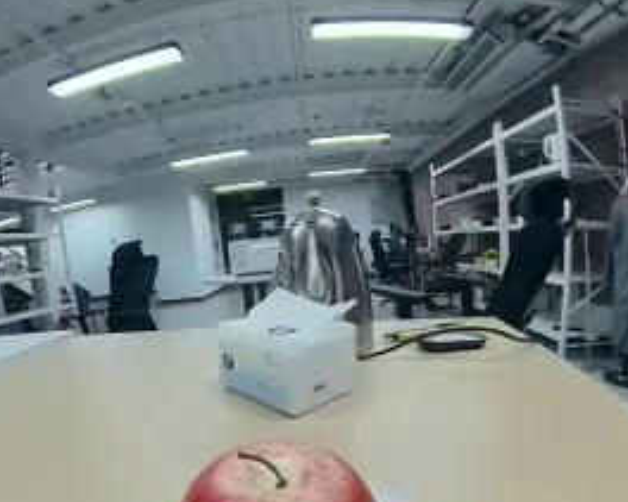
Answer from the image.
Would the surface at [350, 203] be farther from the viewpoint than the surface at [8, 127]?
(1) Yes
(2) No
-> 1
Find the distance between the surface at [143, 165] and the camera.
(1) 5.03 metres
(2) 23.23 metres
(3) 10.81 metres
-> 1
Report the depth value at the surface at [46, 203].
(1) 4.87 metres
(2) 3.46 metres
(3) 2.46 metres
(4) 6.87 metres
-> 2
Give the depth of the surface at [379, 143] relative to the camera.
(1) 5.33 metres
(2) 2.86 metres
(3) 9.94 metres
-> 1
In terms of distance from the camera, does the surface at [386, 312] exceed the surface at [136, 86]?
(1) No
(2) Yes
-> 2
how far between the surface at [386, 312] and the surface at [8, 127]
(1) 5.01 metres
(2) 9.54 metres
-> 1
